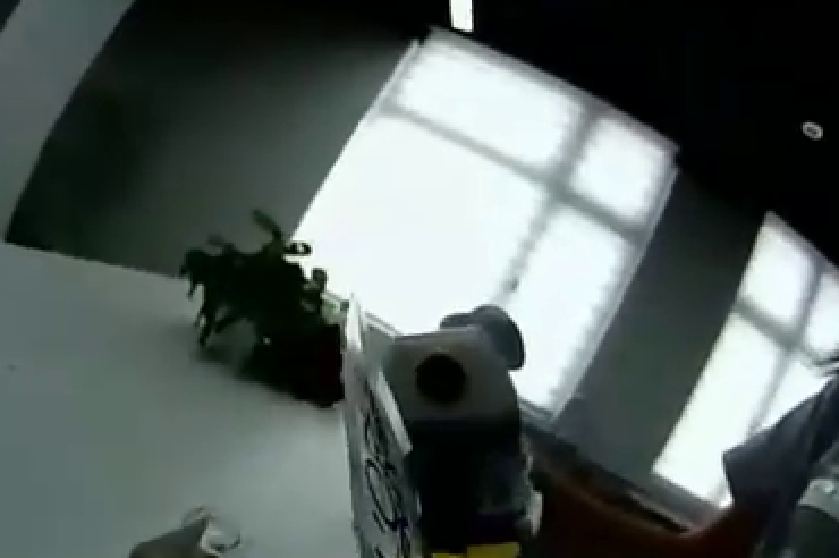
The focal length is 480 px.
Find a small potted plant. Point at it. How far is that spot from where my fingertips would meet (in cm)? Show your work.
Where the fingertips would meet: pixel (395, 520), depth ~ 12.4 cm
Small potted plant: pixel (261, 289), depth ~ 106.9 cm
Ahead = object depth - fingertip depth = 106.9 - 12.4 = 94.5 cm
Right of the fingertips ~ -32.6 cm
Down from the fingertips ~ -15.6 cm
Distance = sqrt(ahead**2 + right**2 + down**2) = sqrt(94.5**2 + (-32.6)**2 + (-15.6)**2) = 101.2 cm
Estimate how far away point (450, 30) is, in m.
2.520
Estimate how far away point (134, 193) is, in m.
2.652
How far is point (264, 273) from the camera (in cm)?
107.4
